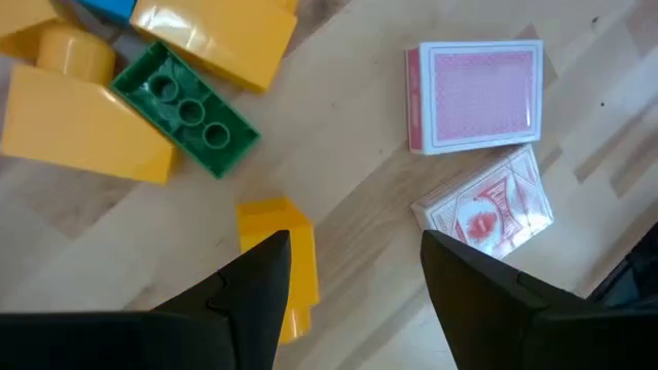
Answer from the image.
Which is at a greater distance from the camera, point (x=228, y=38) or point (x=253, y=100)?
Point (x=253, y=100)
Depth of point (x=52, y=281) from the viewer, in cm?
17.3 centimetres
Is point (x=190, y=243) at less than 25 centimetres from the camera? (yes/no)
Yes
